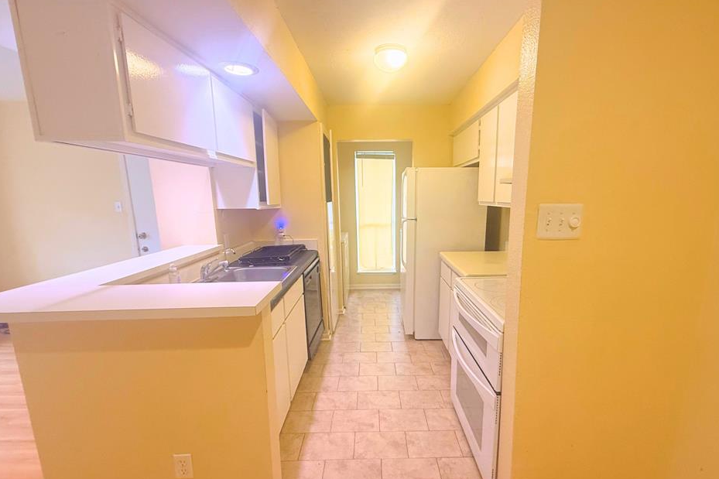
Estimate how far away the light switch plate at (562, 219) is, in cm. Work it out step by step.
Edge pixels: (537, 221), (582, 221)
True size ≈ 16.2 cm
Size in pixels = 582 − 537 = 45 px
Focal length ≈ 300 px
Depth = focal length × true size / size in pixels = 300 × 16.2 / 45 = 108.0 cm
